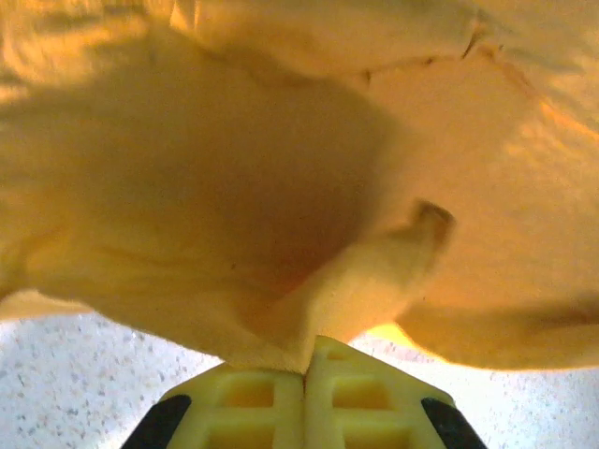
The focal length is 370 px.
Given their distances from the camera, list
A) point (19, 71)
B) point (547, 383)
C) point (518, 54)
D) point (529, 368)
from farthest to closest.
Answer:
1. point (547, 383)
2. point (529, 368)
3. point (518, 54)
4. point (19, 71)

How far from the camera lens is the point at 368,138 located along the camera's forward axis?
0.730 feet

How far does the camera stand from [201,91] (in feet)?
0.617

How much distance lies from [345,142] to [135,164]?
0.118 m

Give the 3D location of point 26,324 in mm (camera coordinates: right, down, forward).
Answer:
(-142, 52, 187)

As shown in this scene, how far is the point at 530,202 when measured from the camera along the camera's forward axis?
0.923ft

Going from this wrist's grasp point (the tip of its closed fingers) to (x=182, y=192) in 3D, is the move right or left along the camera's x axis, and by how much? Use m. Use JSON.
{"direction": "left", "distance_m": 0.064}

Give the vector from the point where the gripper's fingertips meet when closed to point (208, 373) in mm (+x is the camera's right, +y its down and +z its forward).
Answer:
(-19, -5, -23)

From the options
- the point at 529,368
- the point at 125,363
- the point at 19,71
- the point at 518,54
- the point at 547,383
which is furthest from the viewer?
the point at 547,383

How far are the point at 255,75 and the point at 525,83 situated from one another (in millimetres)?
190

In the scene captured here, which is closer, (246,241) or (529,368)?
(246,241)

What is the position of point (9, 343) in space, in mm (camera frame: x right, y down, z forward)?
(-150, 62, 187)

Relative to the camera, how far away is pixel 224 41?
182mm

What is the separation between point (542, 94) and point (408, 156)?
11.5cm

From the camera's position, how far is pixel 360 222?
230 millimetres

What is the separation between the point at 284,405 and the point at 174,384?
19.2cm

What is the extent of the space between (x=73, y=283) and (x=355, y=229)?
0.513ft

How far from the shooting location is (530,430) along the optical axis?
0.366m

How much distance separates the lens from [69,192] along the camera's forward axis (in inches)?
6.96

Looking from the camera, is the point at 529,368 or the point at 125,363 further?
the point at 529,368

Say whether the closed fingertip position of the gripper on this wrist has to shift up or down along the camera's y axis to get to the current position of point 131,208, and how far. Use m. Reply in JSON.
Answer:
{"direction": "up", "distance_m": 0.042}

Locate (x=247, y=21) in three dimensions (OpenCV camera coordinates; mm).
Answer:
(-25, -99, 177)

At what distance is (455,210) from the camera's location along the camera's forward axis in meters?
0.261

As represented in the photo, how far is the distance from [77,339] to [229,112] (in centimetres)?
14.9

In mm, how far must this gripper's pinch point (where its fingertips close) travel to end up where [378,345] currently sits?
195

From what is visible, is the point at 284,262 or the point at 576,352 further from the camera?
the point at 576,352

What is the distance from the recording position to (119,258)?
184 millimetres
